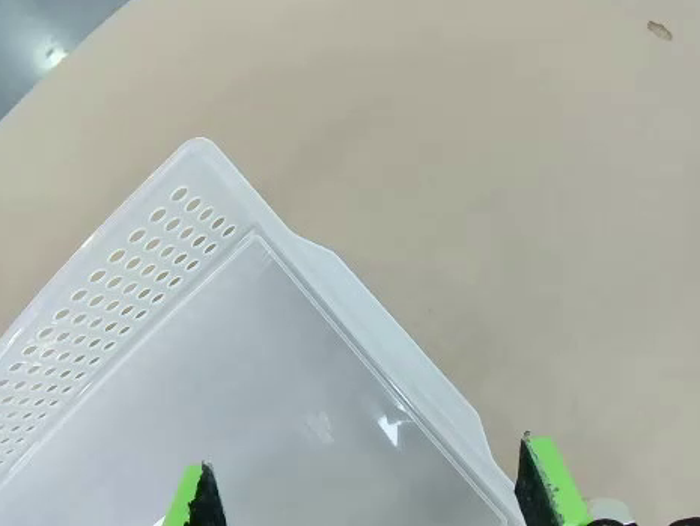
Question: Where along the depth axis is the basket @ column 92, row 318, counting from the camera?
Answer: 22.2 centimeters

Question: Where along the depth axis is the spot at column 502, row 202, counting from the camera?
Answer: 24.4 centimeters

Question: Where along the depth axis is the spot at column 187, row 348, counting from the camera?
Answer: 25.2 centimeters

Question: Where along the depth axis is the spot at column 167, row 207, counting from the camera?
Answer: 20.4 centimeters

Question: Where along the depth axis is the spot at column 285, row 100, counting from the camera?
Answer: 26.9 centimeters

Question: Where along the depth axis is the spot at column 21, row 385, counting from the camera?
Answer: 21.6 centimeters

